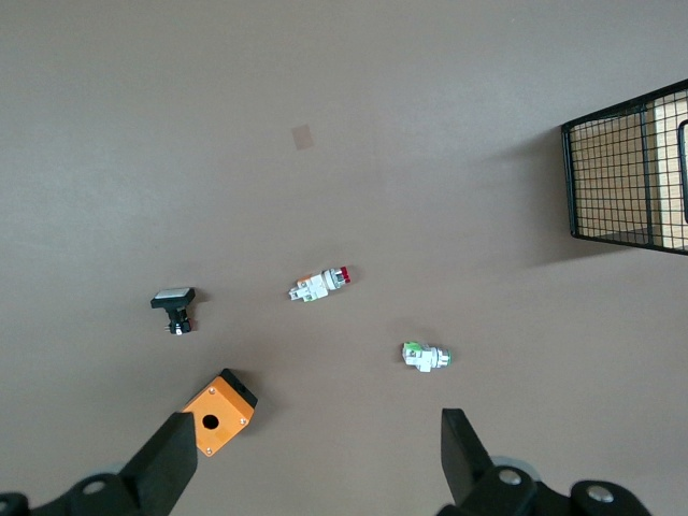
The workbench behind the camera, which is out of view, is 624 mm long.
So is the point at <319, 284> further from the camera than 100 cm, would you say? no
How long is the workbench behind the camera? 624 mm
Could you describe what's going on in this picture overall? Several small parts lie scattered on a plain grey surface: two whitish connector-like pieces, a small black piece with a silvery top, and an orange block with a black end. A black wire basket with a tan lining sits at the right edge. Two dark gripper fingers reach in from the bottom of the view.
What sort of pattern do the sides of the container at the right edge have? A black wire grid
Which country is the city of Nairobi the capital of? Kenya
